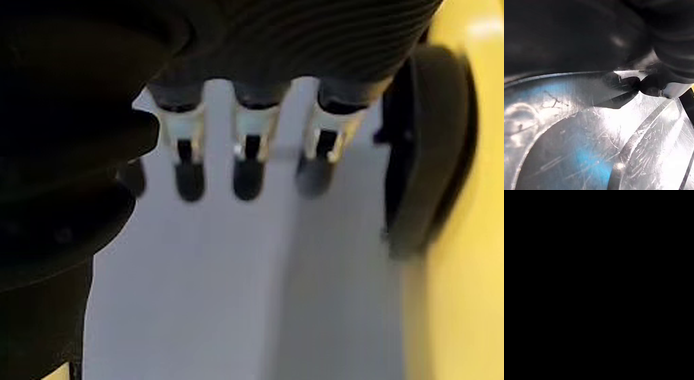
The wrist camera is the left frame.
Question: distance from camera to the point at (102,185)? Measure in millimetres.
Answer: about 72 millimetres

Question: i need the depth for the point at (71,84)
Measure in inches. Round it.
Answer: about 2 inches

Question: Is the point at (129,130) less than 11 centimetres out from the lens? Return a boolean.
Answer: true

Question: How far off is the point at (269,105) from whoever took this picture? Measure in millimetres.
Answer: about 135 millimetres

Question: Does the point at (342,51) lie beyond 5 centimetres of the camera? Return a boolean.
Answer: true

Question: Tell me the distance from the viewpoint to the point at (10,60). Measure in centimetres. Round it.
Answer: about 5 centimetres

